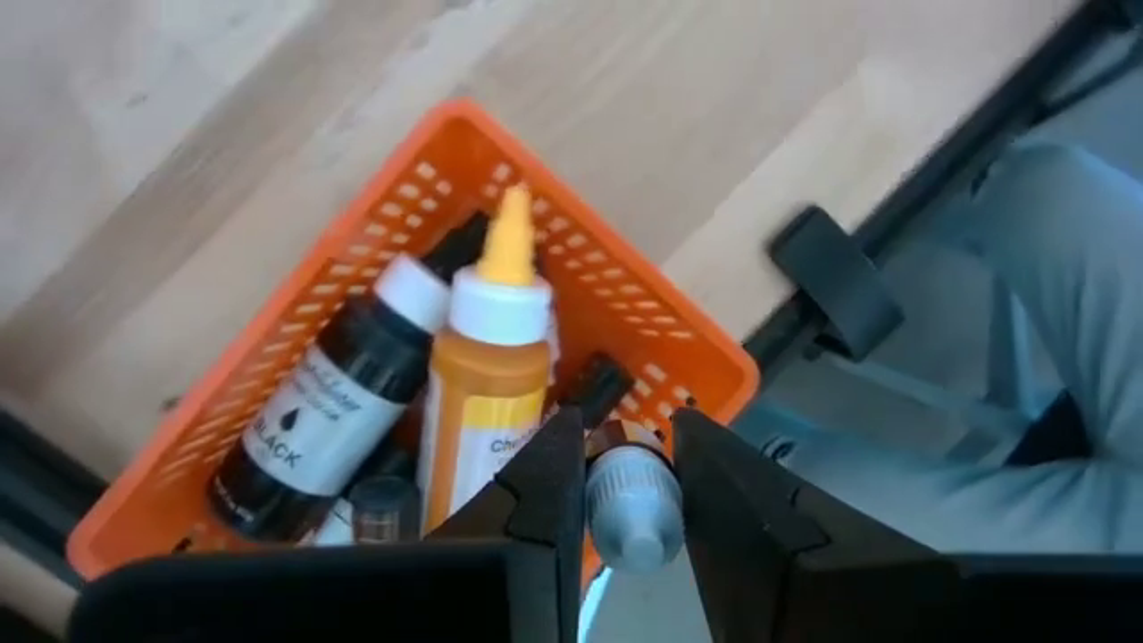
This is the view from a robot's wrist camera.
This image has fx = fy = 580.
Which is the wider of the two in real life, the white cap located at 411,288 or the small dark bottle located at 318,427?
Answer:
the small dark bottle
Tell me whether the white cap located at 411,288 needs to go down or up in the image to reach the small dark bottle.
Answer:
down
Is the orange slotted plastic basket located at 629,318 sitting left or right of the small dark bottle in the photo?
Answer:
right
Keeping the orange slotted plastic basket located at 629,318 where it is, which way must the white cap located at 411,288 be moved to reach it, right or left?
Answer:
right
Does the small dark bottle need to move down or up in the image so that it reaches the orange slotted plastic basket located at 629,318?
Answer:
up
